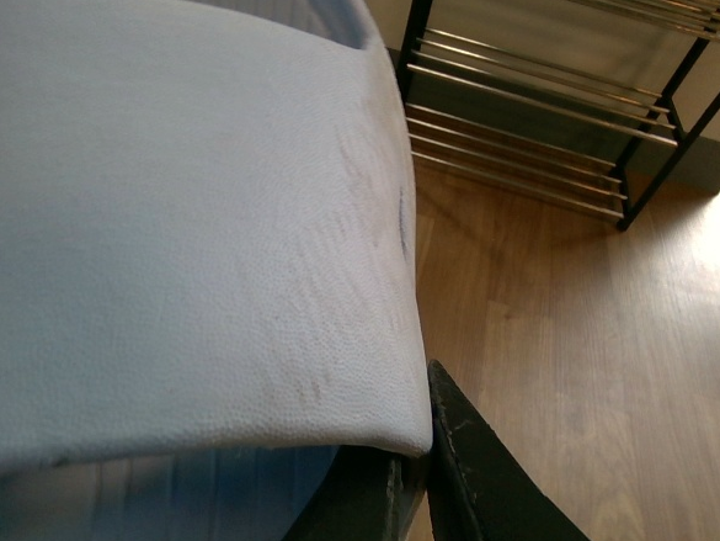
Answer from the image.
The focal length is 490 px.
1. From the camera, how far is the spot at (463, 306)? Answer in a sentence.
The range from the camera to the spot at (463, 306) is 70.5 centimetres.
2. Range to the spot at (250, 180)? Answer in a sentence.
The distance between the camera and the spot at (250, 180) comes out to 6.8 centimetres.
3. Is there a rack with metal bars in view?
Yes, there is.
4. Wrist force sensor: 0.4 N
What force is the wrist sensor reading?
The wrist force sensor reads 0.4 N.
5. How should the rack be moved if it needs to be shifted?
Grip it firmly by its dark frame and lift it slowly, keeping it level so it doesn't scrape the floor.
6. Taking 10 centimetres as the threshold, is the spot at (70, 79) beyond it from the camera? Reply YES or NO.
NO
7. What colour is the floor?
The floor is brown.
8. Identify whichever of the spot at (188, 211) and the spot at (657, 507) lies farther from the camera. Answer in a sentence.
Checking the spot at (188, 211) against the spot at (657, 507), the farther from the camera turns out to be the spot at (657, 507).
